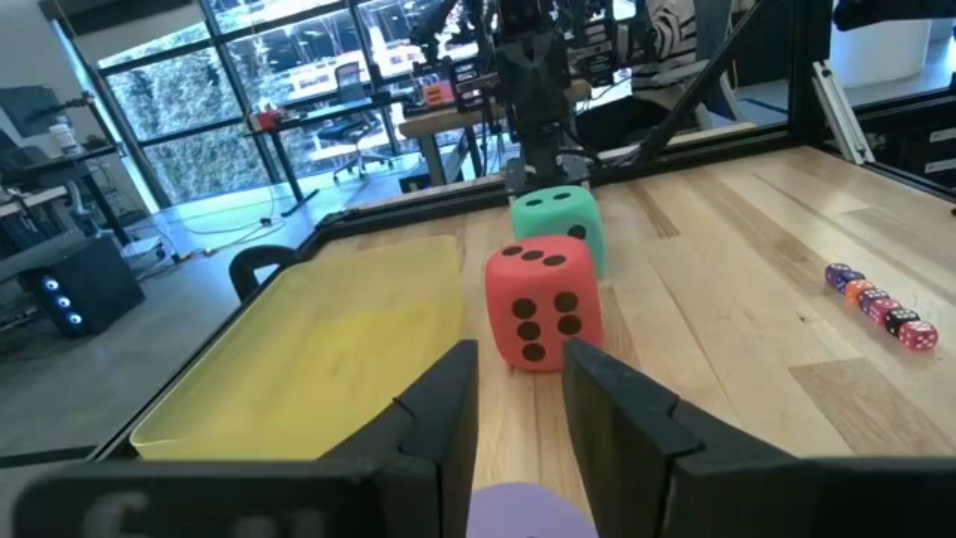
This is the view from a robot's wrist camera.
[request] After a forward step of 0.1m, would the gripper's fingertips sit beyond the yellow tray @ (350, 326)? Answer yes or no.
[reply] No
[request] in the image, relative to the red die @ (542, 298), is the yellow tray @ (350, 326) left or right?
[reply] Left
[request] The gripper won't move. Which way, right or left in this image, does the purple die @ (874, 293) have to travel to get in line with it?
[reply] Left
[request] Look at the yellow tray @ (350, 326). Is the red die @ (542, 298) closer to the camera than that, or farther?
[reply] Closer
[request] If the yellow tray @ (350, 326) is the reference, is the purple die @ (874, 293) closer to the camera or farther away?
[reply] Closer
